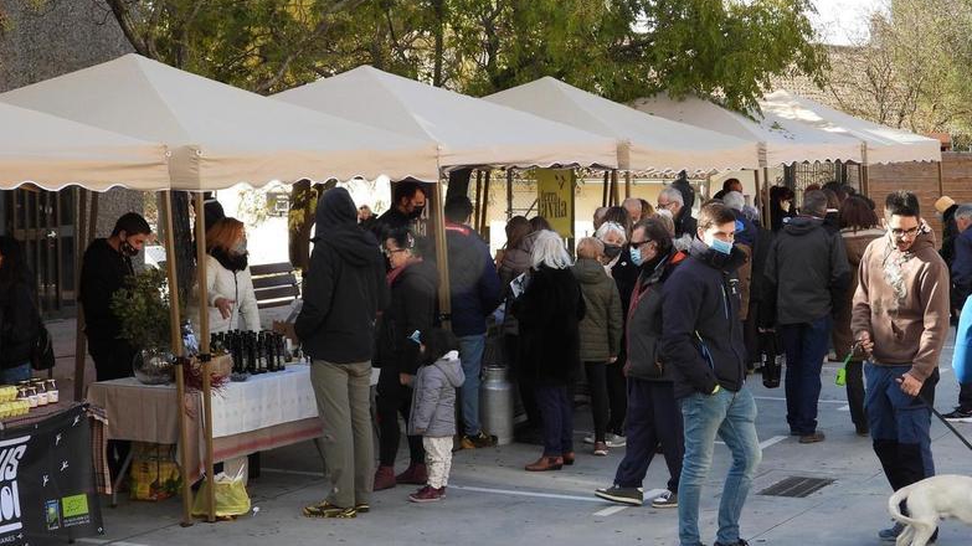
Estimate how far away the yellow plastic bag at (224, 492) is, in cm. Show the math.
Edges: (192, 504), (251, 504)
True span ≈ 34.7 cm
Span in the image = 251 - 192 = 59 px
Focal length ≈ 1420 px
Distance from the camera = focal length × true span / span in the image = 1420 × 34.7 / 59 = 835.2 cm
